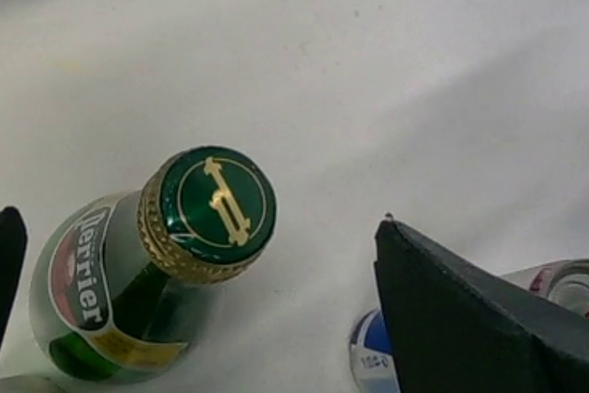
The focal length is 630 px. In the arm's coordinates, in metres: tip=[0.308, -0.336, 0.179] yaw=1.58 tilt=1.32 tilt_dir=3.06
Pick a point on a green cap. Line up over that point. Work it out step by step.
Green cap: at (209, 201)
Spot straight below the gripper: (197, 231)
Error right in the picture: about -0.005 m
Error up in the picture: about -0.002 m
Picture right, in the arm's axes = (cos(yaw), sin(yaw)) = (cos(1.58), sin(1.58)) = (-0.009, 1.000)
Picture up, in the arm's axes = (-sin(yaw), cos(yaw)) = (-1.000, -0.009)
Move = error right * picture right + error up * picture up = -0.005 * (-0.009, 1.000) + (-0.002) * (-1.000, -0.009) = (0.002, -0.005) m
Target = tip + move = (0.308, -0.336) + (0.002, -0.005) = (0.310, -0.341) m
Length of the move = sqrt(0.002^2 + (-0.005)^2) = 0.005 m
Lined up before the move (within 0.02 m)? 0.005 < 0.02, so yes
